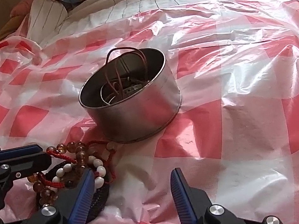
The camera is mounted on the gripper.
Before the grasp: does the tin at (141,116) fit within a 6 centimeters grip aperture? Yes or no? no
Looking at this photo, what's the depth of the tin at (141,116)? about 17.2 centimeters
